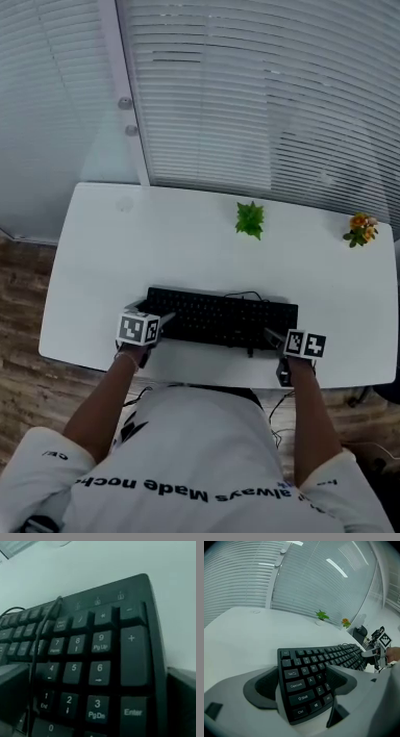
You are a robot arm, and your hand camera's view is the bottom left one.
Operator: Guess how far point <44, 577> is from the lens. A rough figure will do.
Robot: 0.25m
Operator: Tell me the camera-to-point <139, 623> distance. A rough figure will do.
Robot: 0.10m
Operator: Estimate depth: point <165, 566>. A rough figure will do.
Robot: 0.14m
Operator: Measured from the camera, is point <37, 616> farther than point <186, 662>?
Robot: yes
